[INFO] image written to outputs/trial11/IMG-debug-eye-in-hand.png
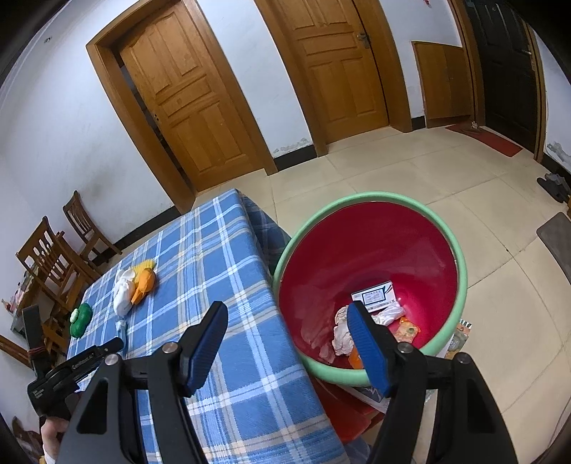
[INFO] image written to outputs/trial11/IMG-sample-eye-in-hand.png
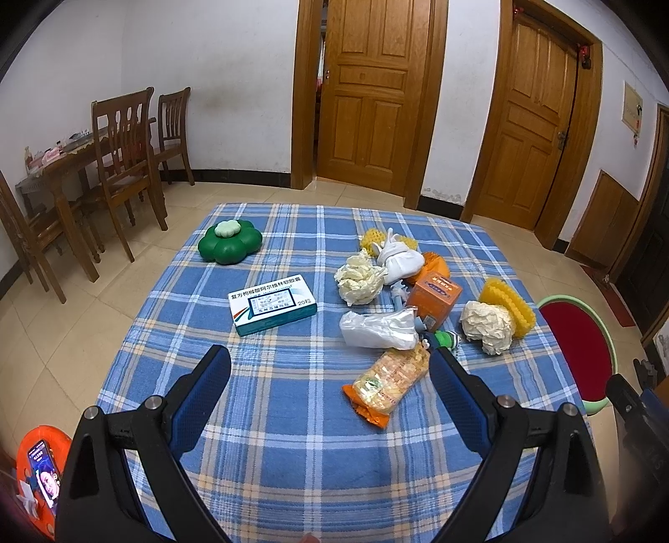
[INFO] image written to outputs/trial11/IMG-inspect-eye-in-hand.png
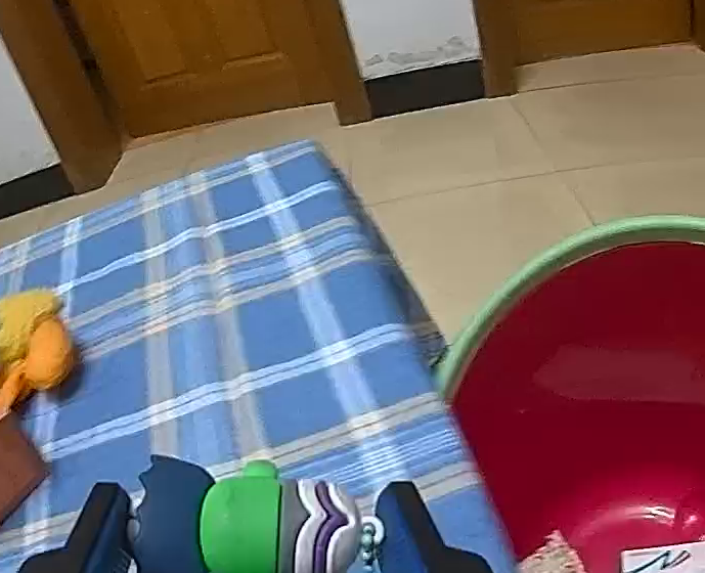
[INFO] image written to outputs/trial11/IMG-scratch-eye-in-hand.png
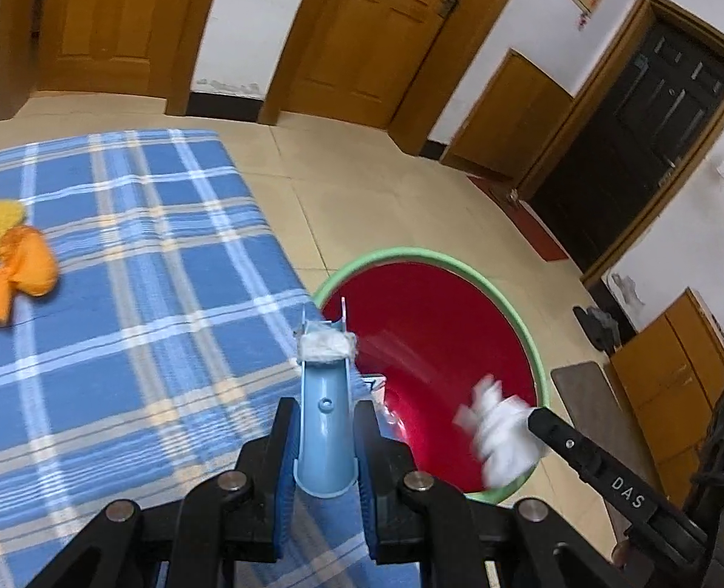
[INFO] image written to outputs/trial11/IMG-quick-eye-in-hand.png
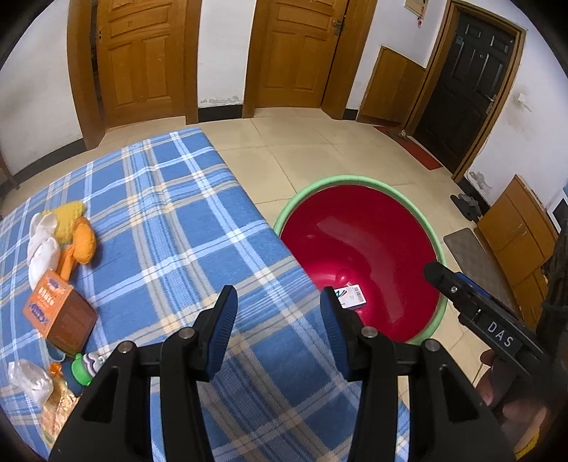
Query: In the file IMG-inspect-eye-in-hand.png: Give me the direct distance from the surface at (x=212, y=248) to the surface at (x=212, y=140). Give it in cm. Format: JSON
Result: {"answer_cm": 168.8}
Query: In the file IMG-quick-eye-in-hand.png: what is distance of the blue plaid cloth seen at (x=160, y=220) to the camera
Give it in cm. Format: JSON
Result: {"answer_cm": 19.2}
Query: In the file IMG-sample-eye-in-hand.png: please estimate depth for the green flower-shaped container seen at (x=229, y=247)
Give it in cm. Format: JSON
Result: {"answer_cm": 32.6}
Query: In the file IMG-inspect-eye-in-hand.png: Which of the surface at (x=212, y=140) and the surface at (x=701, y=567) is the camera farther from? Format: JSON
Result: {"answer": "surface at (x=212, y=140)"}
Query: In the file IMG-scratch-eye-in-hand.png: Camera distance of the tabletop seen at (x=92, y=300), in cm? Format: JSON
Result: {"answer_cm": 17.6}
